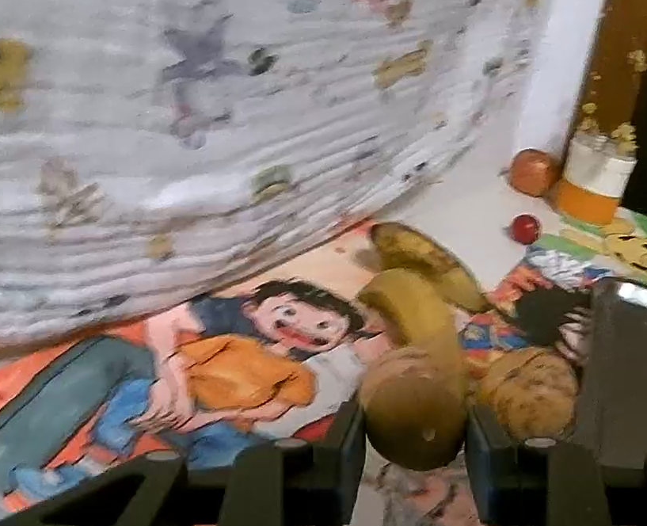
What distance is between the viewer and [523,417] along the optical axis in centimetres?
28.3

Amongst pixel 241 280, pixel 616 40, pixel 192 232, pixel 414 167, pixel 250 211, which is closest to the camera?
pixel 192 232

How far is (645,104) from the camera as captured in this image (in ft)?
2.831

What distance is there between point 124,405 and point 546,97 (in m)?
0.704

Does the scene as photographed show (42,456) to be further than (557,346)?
No

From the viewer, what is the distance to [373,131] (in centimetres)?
41.6

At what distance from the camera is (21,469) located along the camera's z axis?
0.745ft

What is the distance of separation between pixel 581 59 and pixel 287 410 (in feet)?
2.174

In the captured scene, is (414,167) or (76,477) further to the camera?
(414,167)

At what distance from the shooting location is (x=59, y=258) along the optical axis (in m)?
0.256

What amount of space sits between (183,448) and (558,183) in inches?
25.25

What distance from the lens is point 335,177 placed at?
406 millimetres

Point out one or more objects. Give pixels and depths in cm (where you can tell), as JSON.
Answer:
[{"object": "striped melon", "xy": [528, 393], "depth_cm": 28.2}, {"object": "cartoon-print mat", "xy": [108, 424], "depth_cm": 26.5}, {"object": "printed quilt", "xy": [132, 44], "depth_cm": 23.8}, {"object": "copper-coloured ball", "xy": [532, 171], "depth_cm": 72.2}, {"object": "round olive-brown fruit", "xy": [413, 413], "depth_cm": 12.8}, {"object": "orange band", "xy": [588, 203]}]

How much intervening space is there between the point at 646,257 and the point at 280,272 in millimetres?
453

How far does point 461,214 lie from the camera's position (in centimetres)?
62.3

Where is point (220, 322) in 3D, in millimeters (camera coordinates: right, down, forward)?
(-64, 36, 361)

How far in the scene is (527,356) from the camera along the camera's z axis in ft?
0.985

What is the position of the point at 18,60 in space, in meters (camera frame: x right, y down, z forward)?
(-0.123, -0.079, 0.200)
